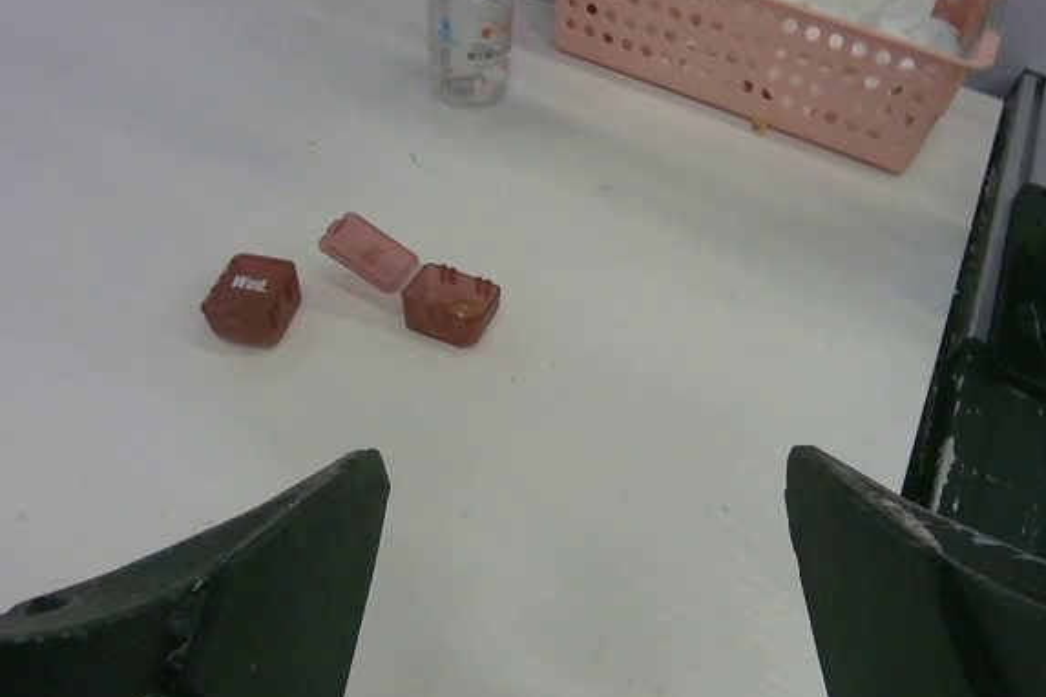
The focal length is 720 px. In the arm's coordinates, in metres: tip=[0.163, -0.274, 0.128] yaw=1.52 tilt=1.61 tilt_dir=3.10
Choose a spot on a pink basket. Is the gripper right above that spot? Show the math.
Pink basket: at (858, 90)
Where the gripper would land: (553, 666)
Offset right in the image ≈ 0.177 m
Offset up in the image ≈ 0.340 m
Image right, in the arm's axes = (cos(yaw), sin(yaw)) = (cos(1.52), sin(1.52)) = (0.051, 0.999)
Image up, in the arm's axes = (-sin(yaw), cos(yaw)) = (-0.999, 0.051)
Move = offset right * image right + offset up * image up = 0.177 * (0.051, 0.999) + 0.340 * (-0.999, 0.051) = (-0.331, 0.194) m
Goal = tip + move = (0.163, -0.274) + (-0.331, 0.194) = (-0.168, -0.080) m
Distance to move = sqrt((-0.331)^2 + 0.194^2) = 0.384 m
Lined up (within 0.02 m)? 0.384 >= 0.02, so no
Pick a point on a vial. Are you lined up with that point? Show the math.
Vial: at (471, 2)
Where the gripper would land: (553, 666)
Offset right in the image ≈ -0.062 m
Offset up in the image ≈ 0.342 m
Image right, in the arm's axes = (cos(yaw), sin(yaw)) = (cos(1.52), sin(1.52)) = (0.051, 0.999)
Image up, in the arm's axes = (-sin(yaw), cos(yaw)) = (-0.999, 0.051)
Move = offset right * image right + offset up * image up = -0.062 * (0.051, 0.999) + 0.342 * (-0.999, 0.051) = (-0.345, -0.044) m
Goal = tip + move = (0.163, -0.274) + (-0.345, -0.044) = (-0.182, -0.318) m
Distance to move = sqrt((-0.345)^2 + (-0.044)^2) = 0.348 m
Lined up (within 0.02 m)? 0.348 >= 0.02, so no
